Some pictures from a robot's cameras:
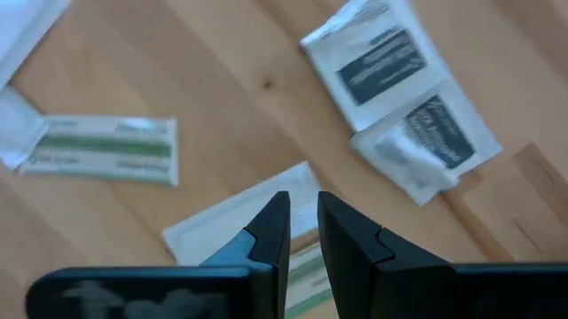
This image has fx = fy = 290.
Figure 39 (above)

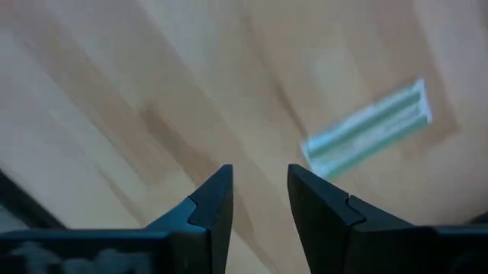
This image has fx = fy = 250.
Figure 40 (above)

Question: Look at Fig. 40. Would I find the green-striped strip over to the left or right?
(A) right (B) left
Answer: A

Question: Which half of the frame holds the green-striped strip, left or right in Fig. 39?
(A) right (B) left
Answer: B

